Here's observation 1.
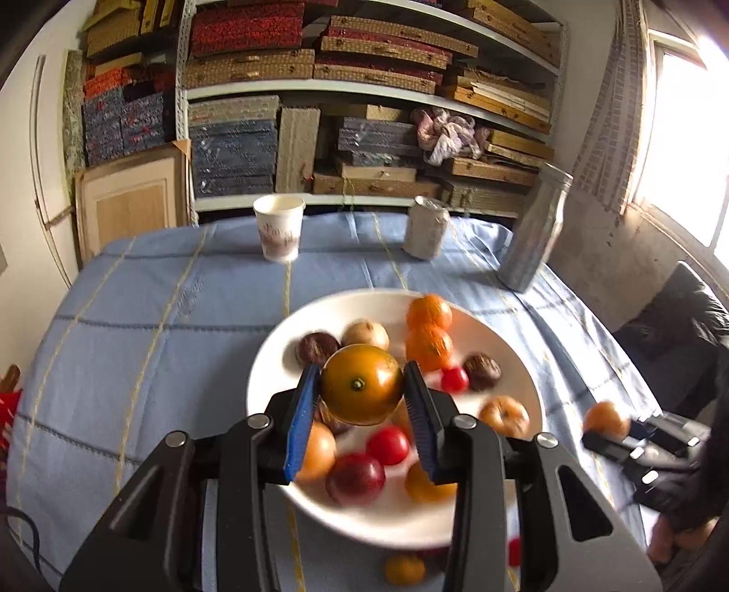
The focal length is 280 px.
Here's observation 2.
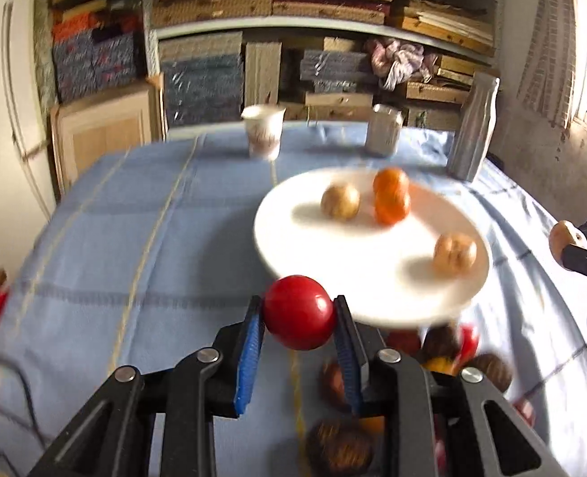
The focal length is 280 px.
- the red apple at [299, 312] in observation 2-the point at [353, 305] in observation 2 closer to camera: The red apple at [299, 312] in observation 2
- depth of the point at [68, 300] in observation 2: 22.5 centimetres
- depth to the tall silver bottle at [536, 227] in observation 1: 35.4 centimetres
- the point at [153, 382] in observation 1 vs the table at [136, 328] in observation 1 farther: The table at [136, 328] in observation 1
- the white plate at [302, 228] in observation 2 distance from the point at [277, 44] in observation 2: 116.6 centimetres
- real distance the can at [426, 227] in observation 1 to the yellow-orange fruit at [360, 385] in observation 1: 35.4 centimetres
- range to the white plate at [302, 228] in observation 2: 31.4 centimetres
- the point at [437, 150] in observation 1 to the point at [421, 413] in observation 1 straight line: 122.9 centimetres
